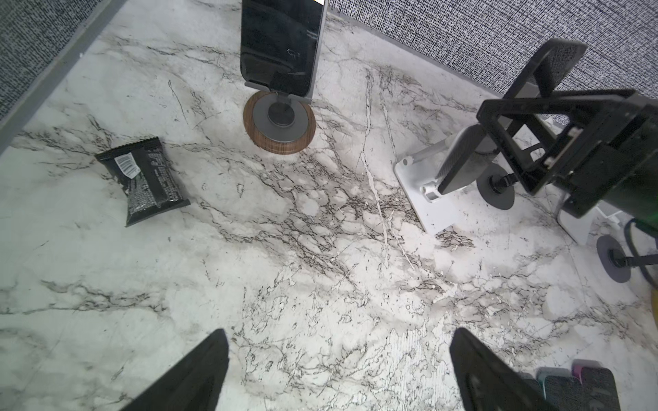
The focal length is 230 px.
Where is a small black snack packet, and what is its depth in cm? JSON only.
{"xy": [135, 163], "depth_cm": 22.4}
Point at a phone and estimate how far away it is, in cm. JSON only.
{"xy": [282, 24], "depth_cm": 21.4}
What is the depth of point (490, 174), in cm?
40.0
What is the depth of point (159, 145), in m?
0.251
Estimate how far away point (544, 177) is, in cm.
16.7
